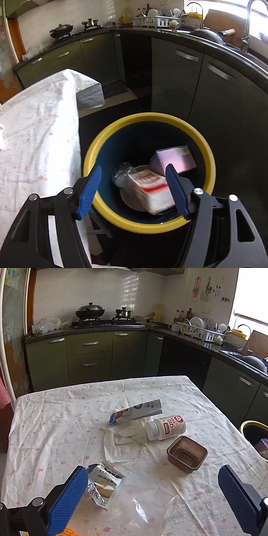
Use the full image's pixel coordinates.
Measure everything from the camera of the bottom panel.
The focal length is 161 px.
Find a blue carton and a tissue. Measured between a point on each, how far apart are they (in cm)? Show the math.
Blue carton: at (137, 415), depth: about 36.2 cm
Tissue: at (124, 442), depth: about 33.1 cm
Difference across the image: about 6.4 cm
Depth difference = 36.2 - 33.1 = 3.1 cm
Straight-line distance = sqrt(difference across the image^2 + depth difference^2) = sqrt(6.4^2 + 3.1^2) = 7.1 cm
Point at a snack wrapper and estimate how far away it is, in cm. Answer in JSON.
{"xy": [103, 484], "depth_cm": 23.3}
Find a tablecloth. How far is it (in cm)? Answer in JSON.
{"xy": [53, 429], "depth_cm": 33.0}
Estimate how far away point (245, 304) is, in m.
1.036
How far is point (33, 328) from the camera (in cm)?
107.0
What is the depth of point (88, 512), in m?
0.210
